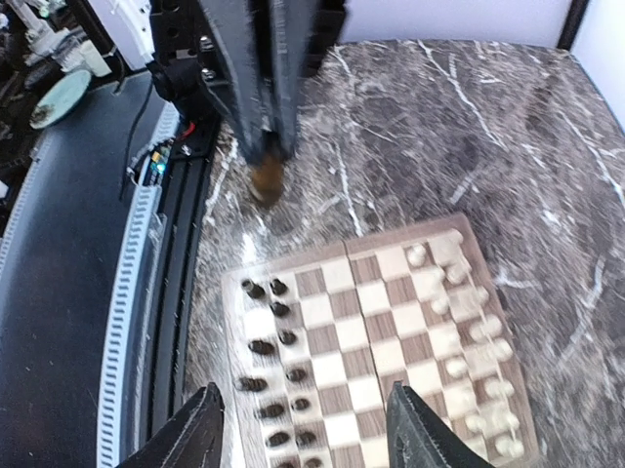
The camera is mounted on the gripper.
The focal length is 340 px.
What's the depth of the board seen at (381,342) in this frame?

about 12.1in

lateral offset of the board from the gripper fingers?

right by 2.9in

